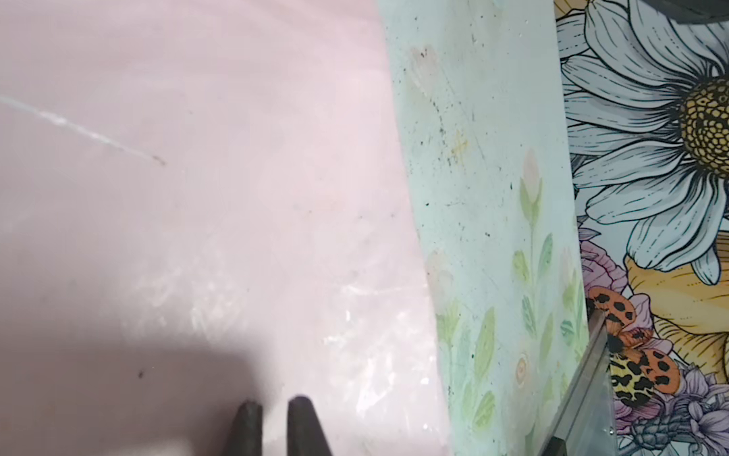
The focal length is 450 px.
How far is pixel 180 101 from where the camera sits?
7.4 cm

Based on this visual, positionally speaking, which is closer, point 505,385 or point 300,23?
point 300,23

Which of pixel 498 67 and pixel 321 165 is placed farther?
pixel 498 67

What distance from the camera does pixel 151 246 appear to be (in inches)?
2.92

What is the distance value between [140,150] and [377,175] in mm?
67

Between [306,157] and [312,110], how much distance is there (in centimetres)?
1.0

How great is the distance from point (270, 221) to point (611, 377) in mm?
715

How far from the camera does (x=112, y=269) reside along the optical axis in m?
0.07

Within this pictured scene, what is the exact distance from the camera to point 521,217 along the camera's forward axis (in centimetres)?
44.0

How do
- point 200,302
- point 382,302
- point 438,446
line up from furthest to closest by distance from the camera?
point 438,446
point 382,302
point 200,302

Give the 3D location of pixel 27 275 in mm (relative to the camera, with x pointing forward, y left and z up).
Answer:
(58, 48, -7)

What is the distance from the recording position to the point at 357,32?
0.369 feet

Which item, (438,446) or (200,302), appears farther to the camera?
(438,446)

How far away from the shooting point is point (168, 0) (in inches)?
2.72

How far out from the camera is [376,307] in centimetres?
12.5

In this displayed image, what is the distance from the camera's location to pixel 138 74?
67 mm

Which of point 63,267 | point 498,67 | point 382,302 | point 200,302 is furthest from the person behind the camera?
point 498,67

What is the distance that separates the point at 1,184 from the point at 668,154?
25.51 inches

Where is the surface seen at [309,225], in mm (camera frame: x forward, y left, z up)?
(105, 13, 1)

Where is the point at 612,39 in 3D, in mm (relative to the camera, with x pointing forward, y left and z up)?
(557, -274, 203)

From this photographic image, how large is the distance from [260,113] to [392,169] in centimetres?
4.9

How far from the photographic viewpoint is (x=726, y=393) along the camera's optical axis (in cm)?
63.8
